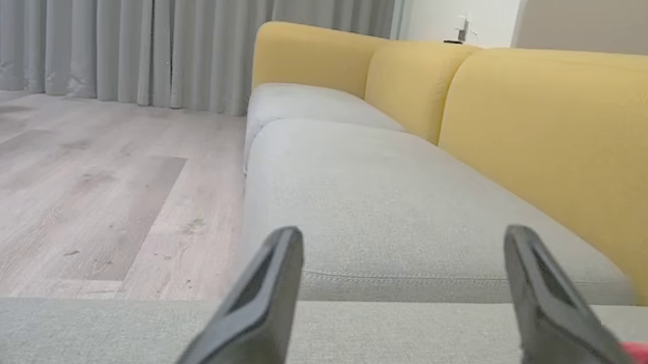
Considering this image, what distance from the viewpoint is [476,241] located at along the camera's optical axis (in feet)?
2.343

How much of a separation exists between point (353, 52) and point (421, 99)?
1070mm

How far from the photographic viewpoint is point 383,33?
382.0 centimetres

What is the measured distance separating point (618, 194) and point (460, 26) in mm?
1799

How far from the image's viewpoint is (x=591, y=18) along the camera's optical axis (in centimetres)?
143.3

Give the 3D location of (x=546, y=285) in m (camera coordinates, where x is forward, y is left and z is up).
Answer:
(0.082, -0.038, -0.018)

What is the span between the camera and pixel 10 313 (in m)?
0.419

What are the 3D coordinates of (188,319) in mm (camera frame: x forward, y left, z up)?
(417, 106, -110)

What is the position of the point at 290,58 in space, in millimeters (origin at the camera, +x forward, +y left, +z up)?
(2871, 172, 676)

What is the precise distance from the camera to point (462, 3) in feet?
7.983

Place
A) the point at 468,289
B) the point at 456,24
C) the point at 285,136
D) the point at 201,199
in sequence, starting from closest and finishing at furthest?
the point at 468,289 → the point at 285,136 → the point at 201,199 → the point at 456,24

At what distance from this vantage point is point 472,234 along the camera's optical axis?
737 mm

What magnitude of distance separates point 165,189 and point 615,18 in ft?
5.229

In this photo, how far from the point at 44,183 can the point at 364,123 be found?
1.110 m

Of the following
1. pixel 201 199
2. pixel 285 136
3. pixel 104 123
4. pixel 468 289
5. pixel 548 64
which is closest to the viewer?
pixel 468 289

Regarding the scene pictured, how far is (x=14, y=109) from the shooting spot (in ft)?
9.819

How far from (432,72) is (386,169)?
93.7cm

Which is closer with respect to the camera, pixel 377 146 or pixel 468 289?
pixel 468 289

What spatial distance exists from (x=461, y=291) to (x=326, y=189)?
32.1 centimetres

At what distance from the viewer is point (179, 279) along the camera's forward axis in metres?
1.295

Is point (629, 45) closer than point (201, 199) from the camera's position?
Yes

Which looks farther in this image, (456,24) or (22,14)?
(22,14)

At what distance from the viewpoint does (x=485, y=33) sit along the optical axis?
2153 mm
